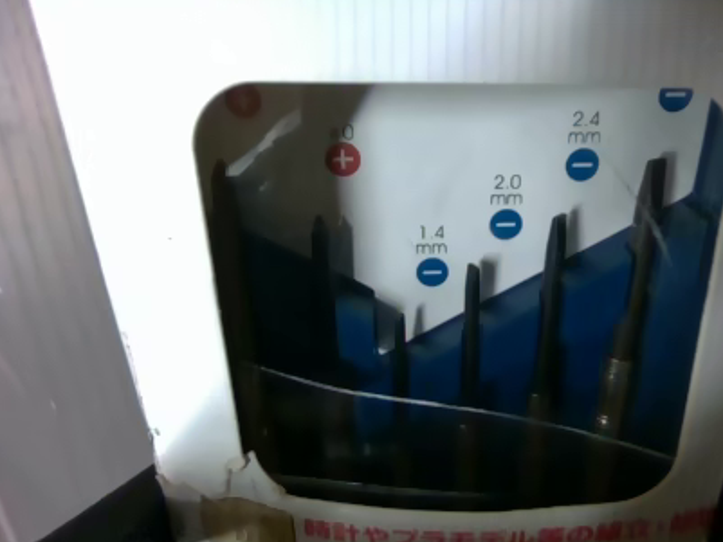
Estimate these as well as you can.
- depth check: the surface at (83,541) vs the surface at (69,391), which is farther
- The surface at (69,391).
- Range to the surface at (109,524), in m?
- Around 0.071 meters.
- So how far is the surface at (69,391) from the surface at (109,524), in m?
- Around 0.201 meters.
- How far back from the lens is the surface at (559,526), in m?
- Around 0.067 meters.
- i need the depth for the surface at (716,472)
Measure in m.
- Around 0.065 meters.
